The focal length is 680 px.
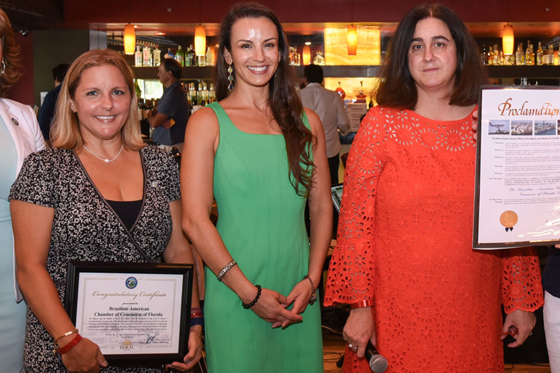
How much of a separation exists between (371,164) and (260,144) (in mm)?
375

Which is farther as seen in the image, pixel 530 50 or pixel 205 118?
pixel 530 50

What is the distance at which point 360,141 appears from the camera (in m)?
2.11

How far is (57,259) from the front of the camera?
199 centimetres

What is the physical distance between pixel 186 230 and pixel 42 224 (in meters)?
0.43

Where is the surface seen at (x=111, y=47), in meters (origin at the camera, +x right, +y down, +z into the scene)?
(-2.83, -2.33, 11.60)

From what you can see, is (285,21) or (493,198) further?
(285,21)

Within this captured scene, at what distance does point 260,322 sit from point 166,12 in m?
8.98

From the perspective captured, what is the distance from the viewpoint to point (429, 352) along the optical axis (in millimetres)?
2077

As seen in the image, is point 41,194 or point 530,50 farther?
point 530,50

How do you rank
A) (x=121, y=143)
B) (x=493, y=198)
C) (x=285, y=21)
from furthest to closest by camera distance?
(x=285, y=21), (x=121, y=143), (x=493, y=198)

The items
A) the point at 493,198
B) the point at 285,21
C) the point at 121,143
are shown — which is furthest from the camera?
the point at 285,21

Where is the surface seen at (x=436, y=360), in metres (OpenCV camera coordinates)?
(0.48, 0.54, 2.08)

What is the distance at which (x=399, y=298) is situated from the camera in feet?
6.84

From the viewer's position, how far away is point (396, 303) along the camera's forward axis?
2.09 meters

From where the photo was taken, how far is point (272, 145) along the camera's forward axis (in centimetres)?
223

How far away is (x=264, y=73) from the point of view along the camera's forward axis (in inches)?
87.8

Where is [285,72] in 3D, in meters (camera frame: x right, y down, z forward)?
(0.02, -0.38, 2.31)

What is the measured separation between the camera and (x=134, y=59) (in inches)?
419

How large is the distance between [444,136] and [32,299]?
129 centimetres

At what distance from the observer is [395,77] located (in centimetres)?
213

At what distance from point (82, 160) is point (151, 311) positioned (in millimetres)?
493

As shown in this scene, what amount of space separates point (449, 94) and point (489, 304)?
0.67 metres
